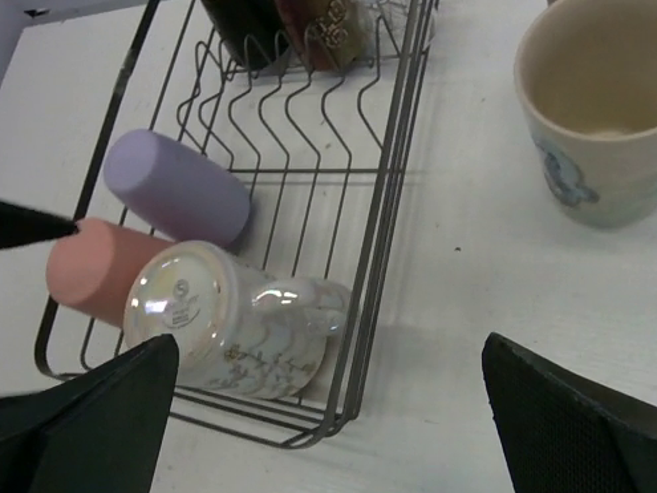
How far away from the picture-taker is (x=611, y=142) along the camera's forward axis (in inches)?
9.43

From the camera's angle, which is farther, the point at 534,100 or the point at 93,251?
the point at 93,251

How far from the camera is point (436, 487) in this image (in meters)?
0.34

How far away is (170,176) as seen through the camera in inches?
15.02

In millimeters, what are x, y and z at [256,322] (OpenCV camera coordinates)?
(-42, 44, 302)

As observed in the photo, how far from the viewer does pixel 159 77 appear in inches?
24.15

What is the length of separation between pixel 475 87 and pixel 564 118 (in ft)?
0.36

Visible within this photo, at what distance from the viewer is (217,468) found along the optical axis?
416 millimetres

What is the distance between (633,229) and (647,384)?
0.10 m

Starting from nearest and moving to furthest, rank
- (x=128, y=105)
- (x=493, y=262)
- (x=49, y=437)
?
(x=49, y=437) → (x=493, y=262) → (x=128, y=105)

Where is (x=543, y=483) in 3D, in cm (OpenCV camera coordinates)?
(4.4, 4.8, 10.3)

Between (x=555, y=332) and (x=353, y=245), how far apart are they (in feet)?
0.55

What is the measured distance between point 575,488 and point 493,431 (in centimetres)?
27.1

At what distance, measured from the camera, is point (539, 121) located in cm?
25.8

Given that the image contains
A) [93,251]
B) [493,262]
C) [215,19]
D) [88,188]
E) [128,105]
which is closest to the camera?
[93,251]

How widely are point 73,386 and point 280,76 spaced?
0.46 metres

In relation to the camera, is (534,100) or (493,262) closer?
(534,100)

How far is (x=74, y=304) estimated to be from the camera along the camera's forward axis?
1.083ft

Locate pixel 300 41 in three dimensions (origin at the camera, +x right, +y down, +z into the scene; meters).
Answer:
(-0.024, -0.173, 0.451)

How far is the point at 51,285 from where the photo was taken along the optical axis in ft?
1.11

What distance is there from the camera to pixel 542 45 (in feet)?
0.91

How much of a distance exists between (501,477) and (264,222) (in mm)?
283

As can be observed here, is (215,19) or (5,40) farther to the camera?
(5,40)
